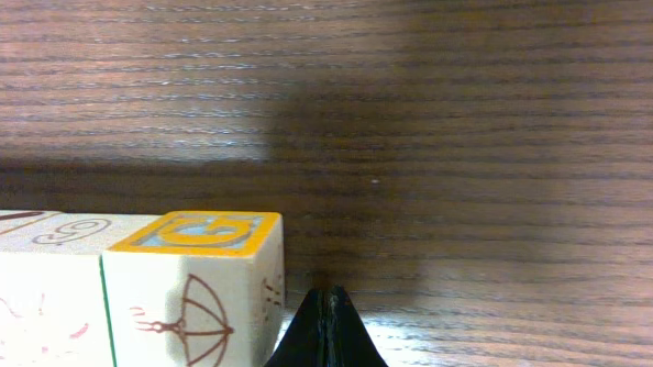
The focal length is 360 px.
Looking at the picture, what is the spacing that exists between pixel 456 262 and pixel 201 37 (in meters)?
0.085

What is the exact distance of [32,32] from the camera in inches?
3.43

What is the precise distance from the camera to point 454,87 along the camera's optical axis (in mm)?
84

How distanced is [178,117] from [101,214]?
0.035 meters

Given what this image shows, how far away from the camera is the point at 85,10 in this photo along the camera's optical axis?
8.5 centimetres

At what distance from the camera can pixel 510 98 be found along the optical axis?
8.4 cm

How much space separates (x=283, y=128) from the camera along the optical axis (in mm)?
88

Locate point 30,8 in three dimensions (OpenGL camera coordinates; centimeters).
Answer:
(-7.3, 4.3, -8.6)

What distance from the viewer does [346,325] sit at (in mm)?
73

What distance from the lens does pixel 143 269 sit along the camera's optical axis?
0.066m

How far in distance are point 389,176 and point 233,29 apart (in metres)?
0.052

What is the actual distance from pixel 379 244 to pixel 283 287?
28 millimetres

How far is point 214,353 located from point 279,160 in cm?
4.5

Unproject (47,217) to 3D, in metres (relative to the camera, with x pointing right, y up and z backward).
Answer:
(-0.073, -0.009, -0.091)

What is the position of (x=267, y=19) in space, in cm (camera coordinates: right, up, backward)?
(-1.4, 3.9, -8.4)

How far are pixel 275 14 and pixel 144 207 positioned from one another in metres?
0.060

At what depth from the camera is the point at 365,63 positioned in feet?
0.277

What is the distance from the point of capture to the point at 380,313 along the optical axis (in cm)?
9.6
